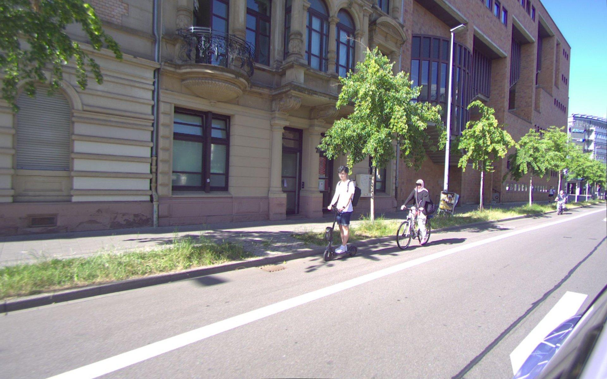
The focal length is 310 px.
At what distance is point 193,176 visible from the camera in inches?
395

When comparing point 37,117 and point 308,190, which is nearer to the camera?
point 37,117

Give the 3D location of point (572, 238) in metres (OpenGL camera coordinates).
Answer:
(8.69, -1.63, -9.99)

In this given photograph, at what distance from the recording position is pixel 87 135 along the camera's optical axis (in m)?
7.97

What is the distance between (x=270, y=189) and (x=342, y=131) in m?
3.36

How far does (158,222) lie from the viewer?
8954mm

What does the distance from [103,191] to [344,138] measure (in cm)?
693

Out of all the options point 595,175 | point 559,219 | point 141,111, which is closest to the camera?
point 141,111

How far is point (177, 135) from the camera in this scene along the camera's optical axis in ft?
31.6

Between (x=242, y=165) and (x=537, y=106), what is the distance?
36547mm

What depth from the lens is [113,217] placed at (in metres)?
8.33

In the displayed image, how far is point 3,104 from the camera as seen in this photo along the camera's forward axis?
6.97m

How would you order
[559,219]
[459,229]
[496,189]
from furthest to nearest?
[496,189]
[559,219]
[459,229]

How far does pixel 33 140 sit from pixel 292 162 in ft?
27.9

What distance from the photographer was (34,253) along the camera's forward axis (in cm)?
578

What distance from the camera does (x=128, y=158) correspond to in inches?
338

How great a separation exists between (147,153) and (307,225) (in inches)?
210

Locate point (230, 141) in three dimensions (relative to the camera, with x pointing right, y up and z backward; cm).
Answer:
(-235, 145, -1074)

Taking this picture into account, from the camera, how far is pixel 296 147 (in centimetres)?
1282

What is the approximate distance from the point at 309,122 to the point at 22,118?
871cm

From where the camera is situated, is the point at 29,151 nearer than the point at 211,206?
Yes

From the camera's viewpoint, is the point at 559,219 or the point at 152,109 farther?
the point at 559,219

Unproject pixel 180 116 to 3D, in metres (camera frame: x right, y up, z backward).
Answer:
(-3.78, 2.13, -10.00)
